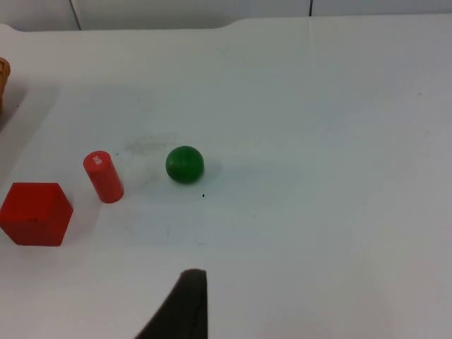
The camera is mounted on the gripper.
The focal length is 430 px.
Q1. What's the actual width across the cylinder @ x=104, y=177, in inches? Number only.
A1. 1

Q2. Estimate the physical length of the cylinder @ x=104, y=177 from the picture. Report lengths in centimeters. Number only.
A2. 6

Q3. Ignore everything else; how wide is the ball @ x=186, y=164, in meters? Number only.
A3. 0.04

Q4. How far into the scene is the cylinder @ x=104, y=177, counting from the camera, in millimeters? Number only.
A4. 459

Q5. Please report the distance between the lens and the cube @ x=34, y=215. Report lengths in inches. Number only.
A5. 17

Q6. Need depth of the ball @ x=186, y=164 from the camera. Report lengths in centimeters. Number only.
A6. 48

